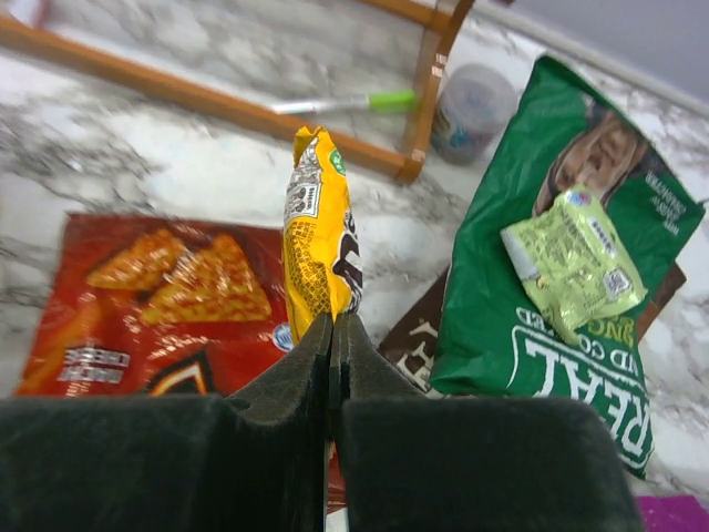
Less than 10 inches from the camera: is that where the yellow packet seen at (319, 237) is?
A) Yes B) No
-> A)
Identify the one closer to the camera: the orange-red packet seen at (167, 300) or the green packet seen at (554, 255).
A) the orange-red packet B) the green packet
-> A)
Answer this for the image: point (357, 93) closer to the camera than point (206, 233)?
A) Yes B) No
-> B)
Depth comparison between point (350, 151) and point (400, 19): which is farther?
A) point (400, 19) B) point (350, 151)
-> A)
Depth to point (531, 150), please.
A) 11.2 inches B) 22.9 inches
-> A)
